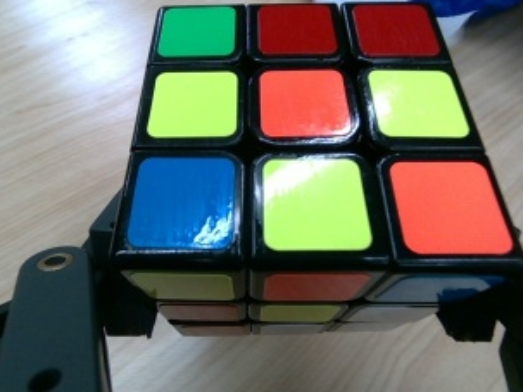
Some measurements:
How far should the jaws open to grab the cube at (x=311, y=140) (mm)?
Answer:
Approximately 64 millimetres.
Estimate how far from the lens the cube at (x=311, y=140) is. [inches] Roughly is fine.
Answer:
Close to 3 inches.
